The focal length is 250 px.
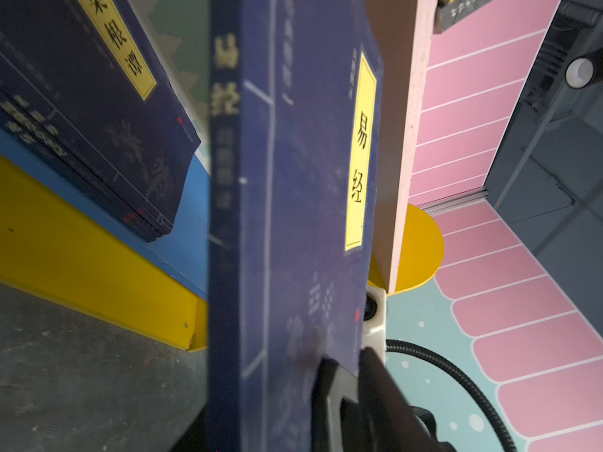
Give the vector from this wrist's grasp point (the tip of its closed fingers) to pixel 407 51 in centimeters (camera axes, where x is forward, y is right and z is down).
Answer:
(6.4, 6.8, -15.4)

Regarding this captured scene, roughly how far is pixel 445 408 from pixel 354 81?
0.806 m

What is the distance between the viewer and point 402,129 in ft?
0.671

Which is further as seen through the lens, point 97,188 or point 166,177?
point 166,177

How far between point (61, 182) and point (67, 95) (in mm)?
56

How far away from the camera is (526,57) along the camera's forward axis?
1.970 ft

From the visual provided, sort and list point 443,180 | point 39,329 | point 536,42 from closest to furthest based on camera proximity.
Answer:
point 39,329 < point 536,42 < point 443,180

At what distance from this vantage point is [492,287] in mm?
768

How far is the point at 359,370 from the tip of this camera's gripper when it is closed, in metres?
0.020

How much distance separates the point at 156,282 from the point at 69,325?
0.143 meters

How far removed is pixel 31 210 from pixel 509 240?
113.6cm

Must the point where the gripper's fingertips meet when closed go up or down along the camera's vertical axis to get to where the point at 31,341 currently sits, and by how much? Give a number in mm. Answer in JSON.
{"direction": "down", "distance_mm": 60}

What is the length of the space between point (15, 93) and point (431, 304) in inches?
35.53

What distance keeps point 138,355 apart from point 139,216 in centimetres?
26.8

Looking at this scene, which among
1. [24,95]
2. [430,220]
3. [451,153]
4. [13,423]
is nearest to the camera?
[24,95]

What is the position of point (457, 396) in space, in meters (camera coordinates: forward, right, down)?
(0.651, 0.401, 0.408)

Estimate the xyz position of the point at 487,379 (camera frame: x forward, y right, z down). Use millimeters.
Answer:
(655, 482, 373)

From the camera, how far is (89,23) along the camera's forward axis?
179 millimetres

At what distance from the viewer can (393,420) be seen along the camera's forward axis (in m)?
0.064

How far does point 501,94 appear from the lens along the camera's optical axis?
2.183ft

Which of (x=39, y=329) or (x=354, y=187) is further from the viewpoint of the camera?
(x=39, y=329)

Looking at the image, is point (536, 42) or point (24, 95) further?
point (536, 42)

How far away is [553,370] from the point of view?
2.080 ft

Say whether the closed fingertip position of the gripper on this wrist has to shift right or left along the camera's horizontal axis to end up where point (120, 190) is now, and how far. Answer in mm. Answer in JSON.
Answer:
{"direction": "left", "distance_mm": 140}

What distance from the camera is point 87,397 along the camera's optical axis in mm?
301

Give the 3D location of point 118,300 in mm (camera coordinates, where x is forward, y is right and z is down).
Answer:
(360, -255, 96)

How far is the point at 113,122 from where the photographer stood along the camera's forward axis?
19.5cm
